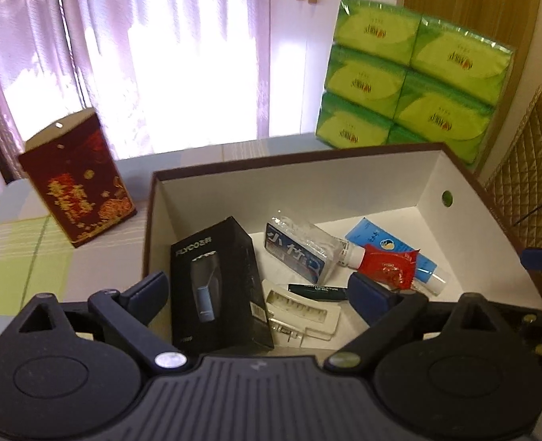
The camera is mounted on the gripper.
Find the distance between pixel (424,133) and the camera. [cm] Approx. 36.2 centimetres.
Depth-wise, which is further back, pixel (34,108) or pixel (408,236)? Pixel (34,108).
Measure pixel (296,288) to pixel (424,133), straight line. [cm] Approx. 27.1 centimetres.
Identify whichever of pixel (321,48) and pixel (73,124) lies farther from the camera. Pixel (321,48).
